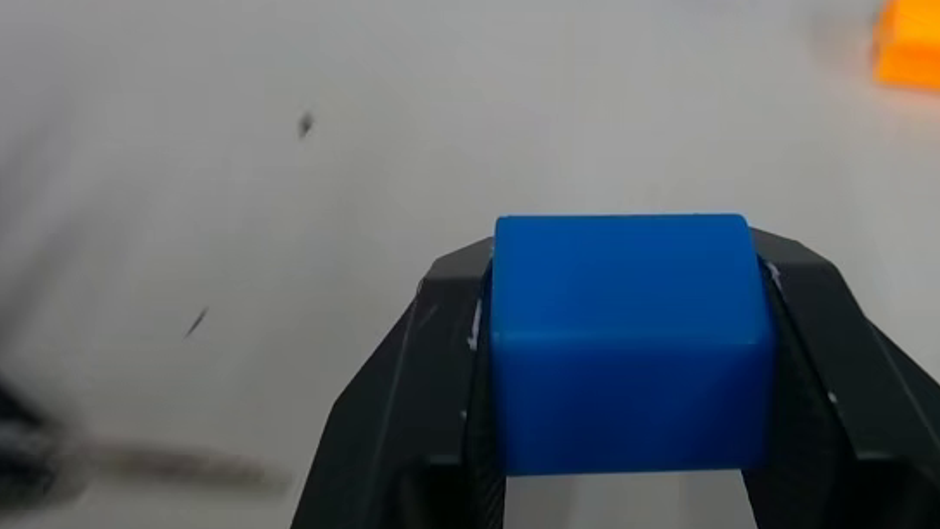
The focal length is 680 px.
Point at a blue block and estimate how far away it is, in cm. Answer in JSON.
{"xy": [621, 341], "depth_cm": 6.8}
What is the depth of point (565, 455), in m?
0.076
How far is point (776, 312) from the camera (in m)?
0.070
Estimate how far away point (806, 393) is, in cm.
6.2
